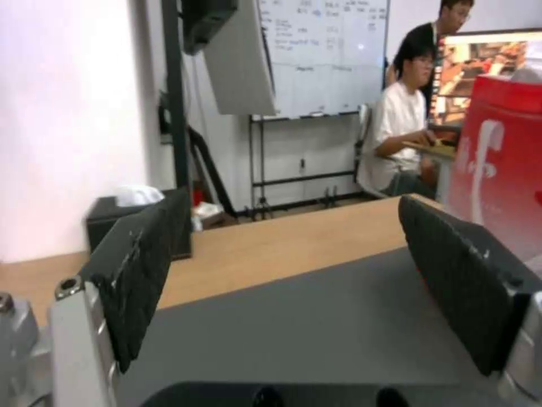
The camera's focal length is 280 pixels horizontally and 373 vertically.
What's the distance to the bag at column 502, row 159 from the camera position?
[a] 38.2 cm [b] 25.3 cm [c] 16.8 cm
[a]
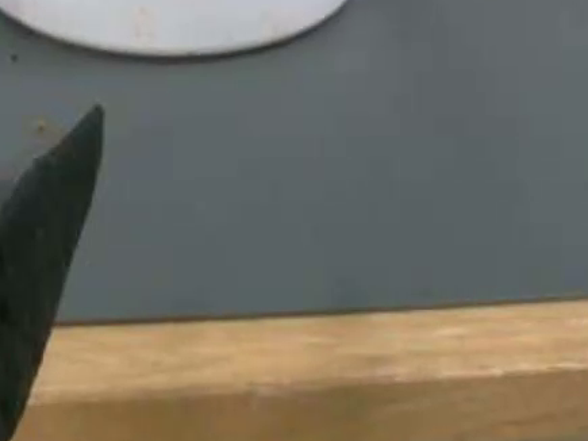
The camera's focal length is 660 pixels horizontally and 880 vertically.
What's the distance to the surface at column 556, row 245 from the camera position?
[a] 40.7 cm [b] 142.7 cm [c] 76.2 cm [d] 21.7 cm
[d]
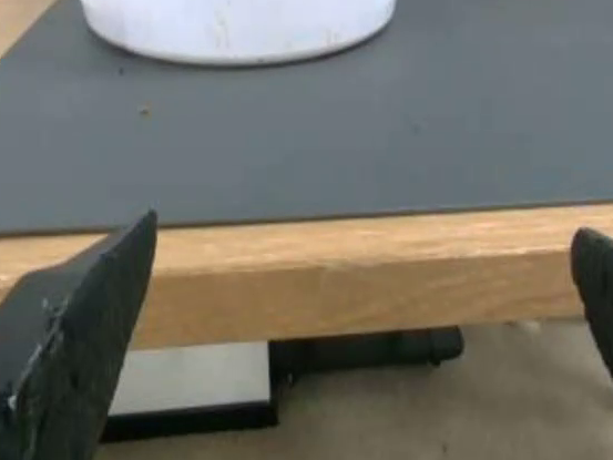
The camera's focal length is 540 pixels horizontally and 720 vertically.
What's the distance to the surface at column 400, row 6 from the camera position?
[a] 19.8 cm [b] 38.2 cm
[b]
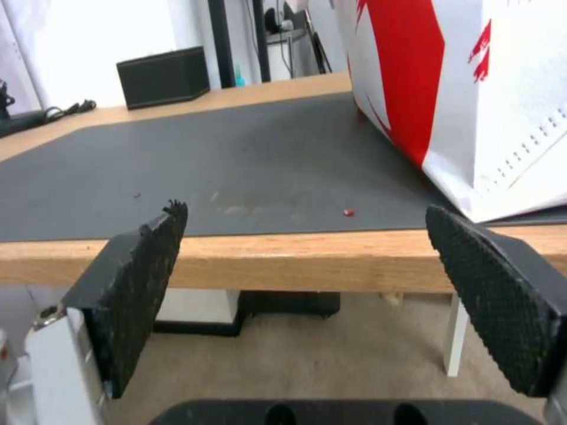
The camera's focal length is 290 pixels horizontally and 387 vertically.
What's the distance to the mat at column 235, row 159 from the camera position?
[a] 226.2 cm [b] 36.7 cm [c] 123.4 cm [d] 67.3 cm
[b]
